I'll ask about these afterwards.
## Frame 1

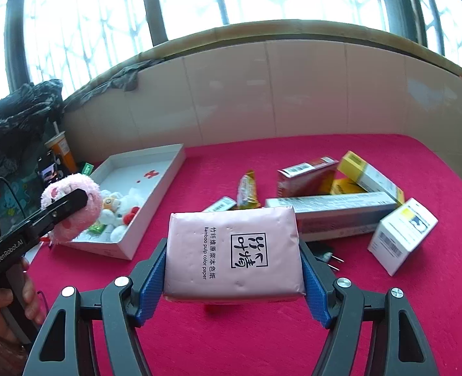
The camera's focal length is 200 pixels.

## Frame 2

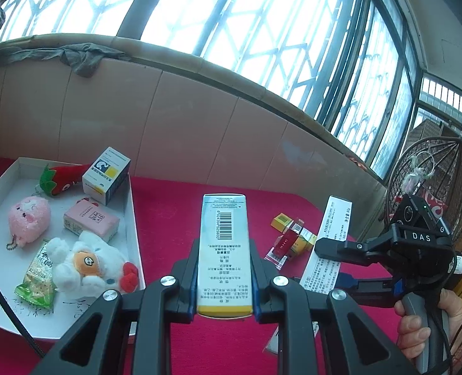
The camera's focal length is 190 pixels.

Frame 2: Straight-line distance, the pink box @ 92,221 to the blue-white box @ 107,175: 8.5 cm.
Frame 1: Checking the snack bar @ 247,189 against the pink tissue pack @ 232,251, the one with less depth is the pink tissue pack.
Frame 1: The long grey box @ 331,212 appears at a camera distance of 18.8 cm.
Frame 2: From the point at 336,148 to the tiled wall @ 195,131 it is 73.2 cm.
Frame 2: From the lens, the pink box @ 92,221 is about 20.6 cm away.
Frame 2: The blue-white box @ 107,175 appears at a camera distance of 26.1 cm.
